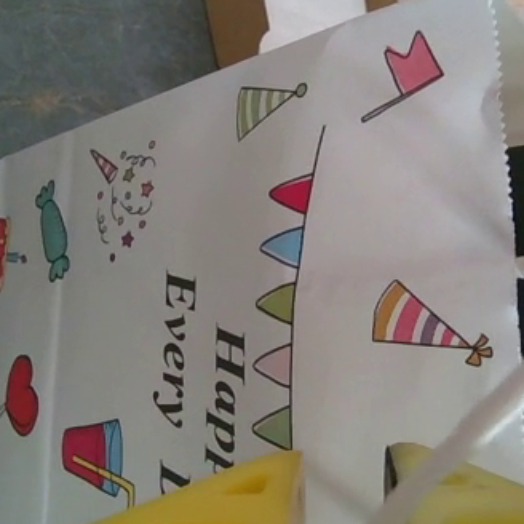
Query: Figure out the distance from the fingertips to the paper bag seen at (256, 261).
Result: 8.7 centimeters
